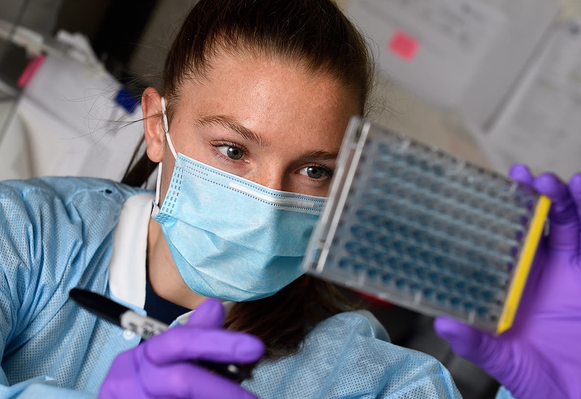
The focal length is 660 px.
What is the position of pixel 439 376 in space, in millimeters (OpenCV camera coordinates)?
(267, 318, 1207)

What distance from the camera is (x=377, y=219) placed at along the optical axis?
73 cm

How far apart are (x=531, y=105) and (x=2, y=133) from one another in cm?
215

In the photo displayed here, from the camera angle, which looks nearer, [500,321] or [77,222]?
[500,321]

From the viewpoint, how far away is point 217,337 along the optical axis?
0.69 m

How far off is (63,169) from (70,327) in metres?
0.89

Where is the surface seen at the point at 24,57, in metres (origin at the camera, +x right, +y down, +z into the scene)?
(-0.85, -0.46, 2.07)

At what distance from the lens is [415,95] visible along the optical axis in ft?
9.21

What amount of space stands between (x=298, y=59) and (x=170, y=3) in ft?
5.36

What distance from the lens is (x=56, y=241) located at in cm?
117

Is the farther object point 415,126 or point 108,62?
point 415,126

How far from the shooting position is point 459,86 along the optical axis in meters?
2.84

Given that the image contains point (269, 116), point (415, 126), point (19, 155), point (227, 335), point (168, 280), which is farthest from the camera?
point (415, 126)

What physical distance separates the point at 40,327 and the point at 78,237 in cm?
17

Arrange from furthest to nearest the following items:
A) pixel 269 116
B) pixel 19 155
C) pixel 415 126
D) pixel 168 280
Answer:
1. pixel 415 126
2. pixel 19 155
3. pixel 168 280
4. pixel 269 116

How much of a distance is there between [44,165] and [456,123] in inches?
67.9

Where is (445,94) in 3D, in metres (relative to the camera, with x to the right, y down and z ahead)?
(0.66, -0.45, 2.84)

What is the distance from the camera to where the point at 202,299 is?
1273mm

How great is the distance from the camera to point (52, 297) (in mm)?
1129

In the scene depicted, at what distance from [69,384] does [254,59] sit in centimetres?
65

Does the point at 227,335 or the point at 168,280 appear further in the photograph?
the point at 168,280

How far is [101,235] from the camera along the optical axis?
1219 mm

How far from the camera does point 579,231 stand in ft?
2.46
